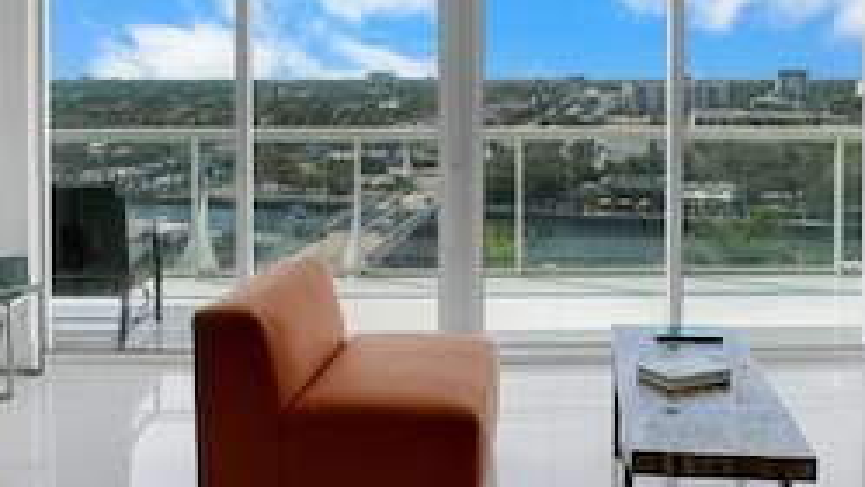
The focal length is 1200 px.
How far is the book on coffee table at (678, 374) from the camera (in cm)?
390.2
